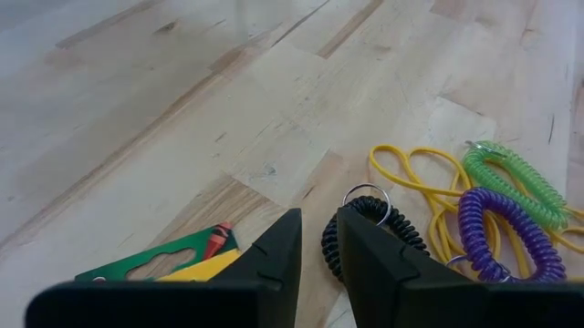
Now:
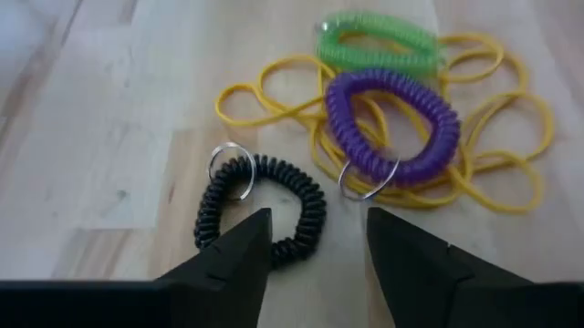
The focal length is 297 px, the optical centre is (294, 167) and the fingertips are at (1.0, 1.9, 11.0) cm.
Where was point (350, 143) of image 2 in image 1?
[475, 240]
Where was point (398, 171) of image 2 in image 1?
[507, 281]
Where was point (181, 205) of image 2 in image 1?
[313, 203]
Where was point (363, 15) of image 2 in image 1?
[512, 157]
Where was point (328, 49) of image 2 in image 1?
[475, 164]
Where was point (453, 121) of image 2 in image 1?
[560, 273]
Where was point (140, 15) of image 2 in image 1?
[334, 58]
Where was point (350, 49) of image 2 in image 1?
[493, 174]
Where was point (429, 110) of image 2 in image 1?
[540, 254]
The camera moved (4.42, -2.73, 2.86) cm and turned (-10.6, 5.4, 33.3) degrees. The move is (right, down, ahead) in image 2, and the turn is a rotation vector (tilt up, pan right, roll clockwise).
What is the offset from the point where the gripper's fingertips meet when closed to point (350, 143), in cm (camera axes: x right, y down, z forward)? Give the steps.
Match in image 1: (475, 240)
Lens distortion: small
Corrected for the turn = (475, 240) rotated by (10.6, -5.4, -33.3) degrees = (435, 87)
Shift in x = 435 - 350 = 85 px
Pixels from centre = 435 - 294 = 141 px
Depth = (focal length * move right - pixels from centre * move ahead) / shift = (297 * 4.42 - 141 * 2.86) / 85 = (1312.74 - 403.26) / 85 = 909.48 / 85 = 10.7 cm
Right of the camera = (x - centre x) * depth / focal length = (350 - 294) * 10.7 / 297 = 2.0 cm
Down from the camera = (y - centre y) * depth / focal length = (143 - 167) * 10.7 / 297 = -0.9 cm
Offset = (right, down, depth) - fingertips = (2.0, -0.9, 10.7) - (1.0, 1.9, 11.0) = (1.0, -2.8, -0.3) cm
Between the fingers? no
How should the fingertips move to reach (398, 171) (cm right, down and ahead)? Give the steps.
Match in image 1: (507, 281)
Lens distortion: small
Corrected for the turn = (507, 281) rotated by (10.6, -5.4, -33.3) degrees = (476, 104)
Shift in x = 476 - 398 = 78 px
Pixels from centre = 476 - 294 = 182 px
Depth = (focal length * move right - pixels from centre * move ahead) / shift = (297 * 4.42 - 182 * 2.86) / 78 = (1312.74 - 520.52) / 78 = 792.22 / 78 = 10.2 cm
Right of the camera = (x - centre x) * depth / focal length = (398 - 294) * 10.2 / 297 = 3.6 cm
Down from the camera = (y - centre y) * depth / focal length = (171 - 167) * 10.2 / 297 = 0.1 cm
Offset = (right, down, depth) - fingertips = (3.6, 0.1, 10.2) - (1.0, 1.9, 11.0) = (2.6, -1.8, -0.8) cm
Between the fingers? no
